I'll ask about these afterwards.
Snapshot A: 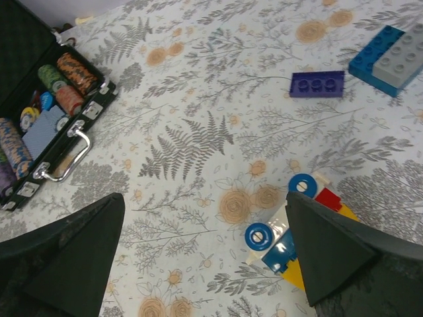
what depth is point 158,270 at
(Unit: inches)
About 14.6 inches.

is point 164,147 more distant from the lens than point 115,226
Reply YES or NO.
YES.

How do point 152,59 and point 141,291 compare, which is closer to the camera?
Point 141,291.

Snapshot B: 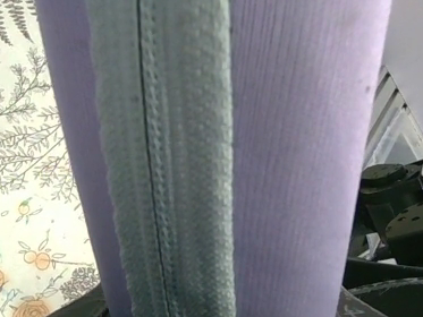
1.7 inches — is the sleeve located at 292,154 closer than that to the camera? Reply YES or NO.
NO.

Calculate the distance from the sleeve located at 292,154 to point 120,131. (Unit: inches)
About 0.9 inches.

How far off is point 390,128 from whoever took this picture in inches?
About 29.4 inches.

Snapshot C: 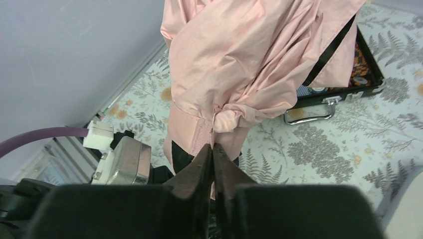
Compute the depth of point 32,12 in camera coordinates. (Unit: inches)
About 17.3 inches.

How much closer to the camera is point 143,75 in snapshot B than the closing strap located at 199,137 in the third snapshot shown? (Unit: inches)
3.3 inches.

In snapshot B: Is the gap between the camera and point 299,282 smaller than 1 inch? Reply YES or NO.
NO.

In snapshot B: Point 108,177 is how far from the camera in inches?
About 2.7 inches.

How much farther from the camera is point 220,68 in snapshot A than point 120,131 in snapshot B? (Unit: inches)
14.8 inches.

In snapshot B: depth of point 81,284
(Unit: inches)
About 15.0 inches.

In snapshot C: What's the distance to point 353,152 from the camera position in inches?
About 15.9 inches.

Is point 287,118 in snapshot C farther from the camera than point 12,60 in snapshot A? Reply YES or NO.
NO.

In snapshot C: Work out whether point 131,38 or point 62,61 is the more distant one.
Point 131,38.

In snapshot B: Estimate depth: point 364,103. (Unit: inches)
About 2.7 inches.

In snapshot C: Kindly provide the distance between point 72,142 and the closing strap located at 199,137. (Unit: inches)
About 22.7 inches.

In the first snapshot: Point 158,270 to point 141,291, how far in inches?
About 1.4 inches.

